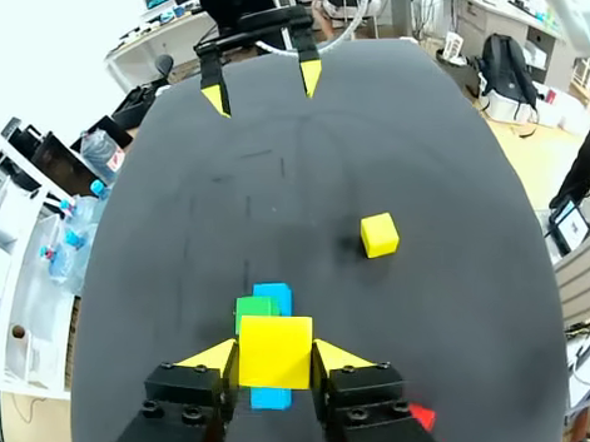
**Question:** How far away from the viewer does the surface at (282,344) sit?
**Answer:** Approx. 11.0cm

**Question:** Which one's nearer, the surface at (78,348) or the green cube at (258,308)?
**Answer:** The green cube at (258,308)

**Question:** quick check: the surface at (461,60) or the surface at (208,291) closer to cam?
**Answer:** The surface at (208,291)

